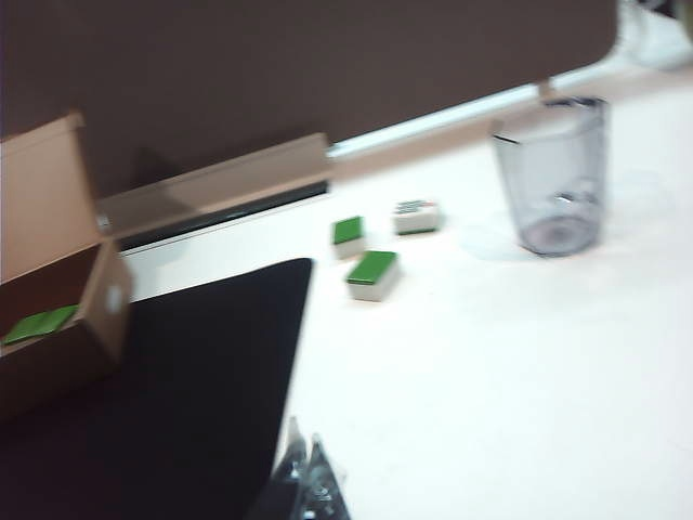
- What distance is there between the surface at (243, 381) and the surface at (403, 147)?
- 0.442 m
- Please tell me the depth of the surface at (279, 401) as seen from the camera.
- 0.340 m
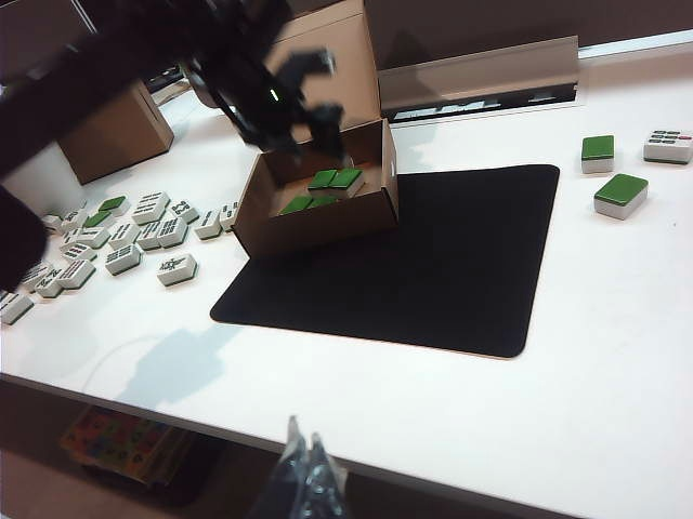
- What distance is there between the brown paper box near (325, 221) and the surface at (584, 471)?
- 0.375 m
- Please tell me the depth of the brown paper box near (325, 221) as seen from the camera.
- 0.596 m
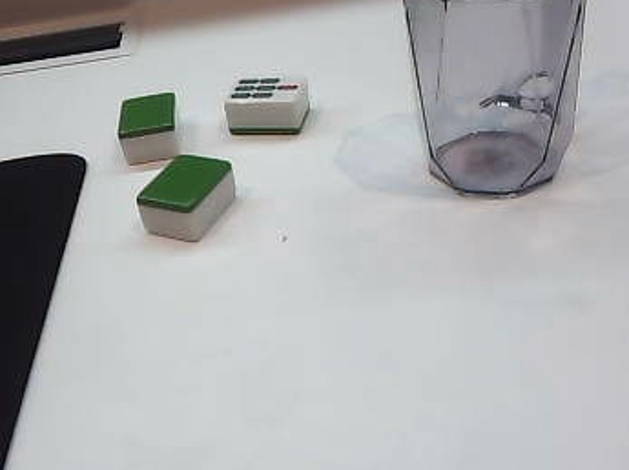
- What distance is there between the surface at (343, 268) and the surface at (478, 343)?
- 0.072 m
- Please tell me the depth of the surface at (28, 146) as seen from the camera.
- 0.502 m
